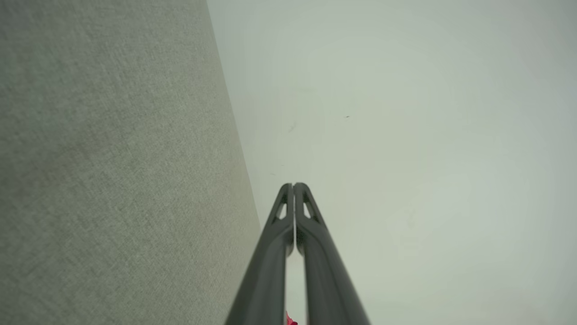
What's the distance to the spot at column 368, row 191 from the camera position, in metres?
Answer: 0.738 m
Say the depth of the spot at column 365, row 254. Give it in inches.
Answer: 33.1 in
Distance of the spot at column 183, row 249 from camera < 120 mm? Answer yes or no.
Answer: no
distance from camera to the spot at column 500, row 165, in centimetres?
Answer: 57.6 cm
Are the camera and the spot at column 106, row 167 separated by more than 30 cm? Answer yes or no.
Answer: no
